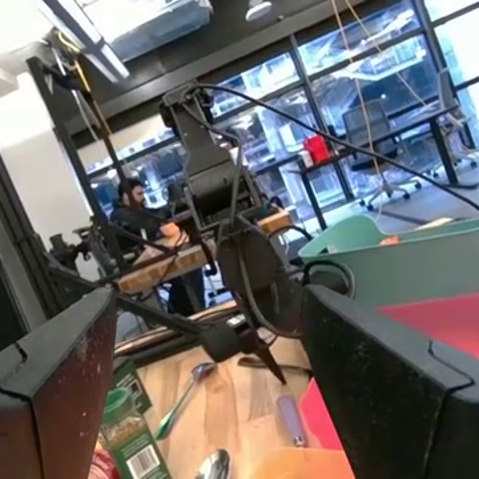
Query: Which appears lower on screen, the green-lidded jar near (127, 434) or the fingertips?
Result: The green-lidded jar near (127, 434).
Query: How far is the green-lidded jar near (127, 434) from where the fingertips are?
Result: 35.9 centimeters.
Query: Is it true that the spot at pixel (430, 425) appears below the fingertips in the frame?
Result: Yes.
